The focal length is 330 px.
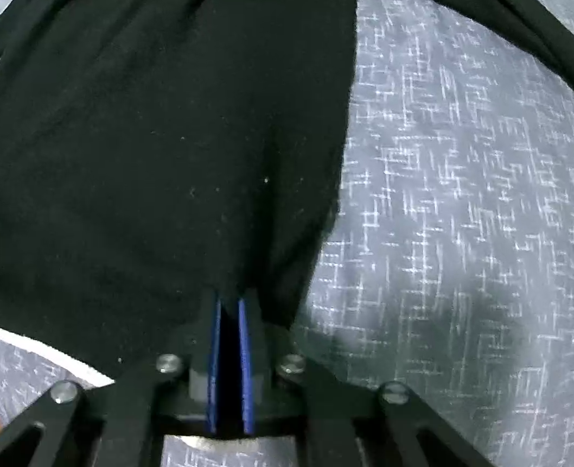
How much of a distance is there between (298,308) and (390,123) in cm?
12.4

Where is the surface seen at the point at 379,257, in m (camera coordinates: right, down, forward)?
(0.049, 0.013, 0.172)

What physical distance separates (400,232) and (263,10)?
0.601ft

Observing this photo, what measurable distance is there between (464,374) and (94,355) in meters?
0.20

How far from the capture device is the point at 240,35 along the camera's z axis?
7.96 inches

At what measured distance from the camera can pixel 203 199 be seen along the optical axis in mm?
176

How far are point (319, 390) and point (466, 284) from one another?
124 mm

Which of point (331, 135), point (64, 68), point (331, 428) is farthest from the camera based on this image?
point (64, 68)

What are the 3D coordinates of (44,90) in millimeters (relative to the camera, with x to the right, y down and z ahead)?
(-216, -131, 224)

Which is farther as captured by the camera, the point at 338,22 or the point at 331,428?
the point at 338,22

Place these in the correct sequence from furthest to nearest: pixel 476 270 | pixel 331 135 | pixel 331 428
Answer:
pixel 331 135 > pixel 476 270 > pixel 331 428

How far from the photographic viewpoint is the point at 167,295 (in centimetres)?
16.7

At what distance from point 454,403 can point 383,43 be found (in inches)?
9.29

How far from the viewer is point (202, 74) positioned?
0.20 meters

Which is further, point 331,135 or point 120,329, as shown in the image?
point 331,135

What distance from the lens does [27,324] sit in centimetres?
16.6

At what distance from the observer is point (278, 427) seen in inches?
2.66

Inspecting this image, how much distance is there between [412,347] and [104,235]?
186 mm

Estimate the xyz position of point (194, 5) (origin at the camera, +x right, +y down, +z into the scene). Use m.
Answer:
(-0.067, -0.185, 0.216)

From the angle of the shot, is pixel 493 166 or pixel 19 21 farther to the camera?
pixel 19 21

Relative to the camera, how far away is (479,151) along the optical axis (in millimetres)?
179

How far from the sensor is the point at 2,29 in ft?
0.84

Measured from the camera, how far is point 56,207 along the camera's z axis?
0.19 m
